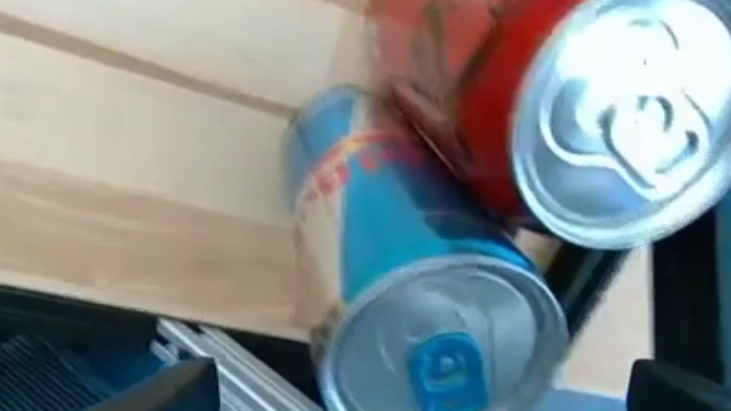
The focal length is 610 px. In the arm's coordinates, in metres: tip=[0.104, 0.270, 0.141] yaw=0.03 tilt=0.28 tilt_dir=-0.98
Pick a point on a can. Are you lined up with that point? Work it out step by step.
Can: at (439, 337)
Where the gripper would land: (413, 345)
Gap right in the image: about 0.005 m
Gap up in the image: about 0.001 m
Image right, in the arm's axes = (cos(yaw), sin(yaw)) = (cos(0.03), sin(0.03)) = (1.000, 0.030)
Image up, in the arm's axes = (-sin(yaw), cos(yaw)) = (-0.030, 1.000)
Move = gap right * image right + gap up * image up = 0.005 * (1.000, 0.030) + 0.001 * (-0.030, 1.000) = (0.005, 0.001) m
New position = tip + move = (0.104, 0.270) + (0.005, 0.001) = (0.109, 0.271) m
Distance to move = sqrt(0.005^2 + 0.001^2) = 0.005 m
Lined up (within 0.02 m)? 0.005 < 0.02, so yes
